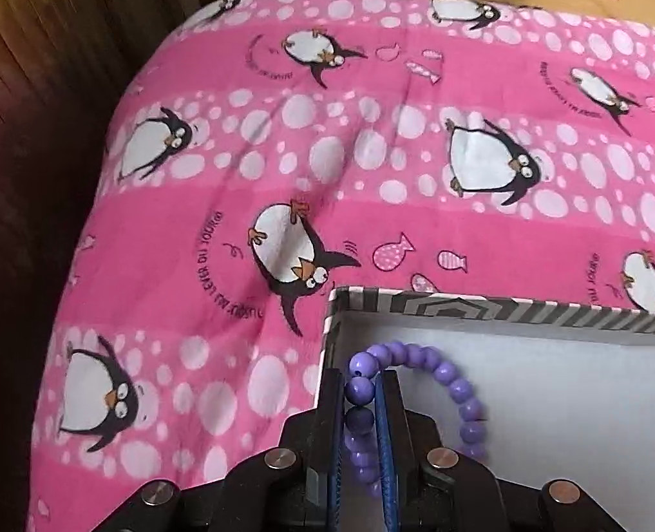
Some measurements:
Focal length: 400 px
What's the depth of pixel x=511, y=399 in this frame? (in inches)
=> It's 5.6 in away.
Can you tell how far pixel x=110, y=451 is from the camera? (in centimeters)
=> 13.8 cm or so.
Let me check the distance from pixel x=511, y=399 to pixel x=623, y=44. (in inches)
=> About 10.8 in, straight-line.
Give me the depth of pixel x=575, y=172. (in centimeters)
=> 18.5 cm from the camera.
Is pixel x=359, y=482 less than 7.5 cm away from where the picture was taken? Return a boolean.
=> False
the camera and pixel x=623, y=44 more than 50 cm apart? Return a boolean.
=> False
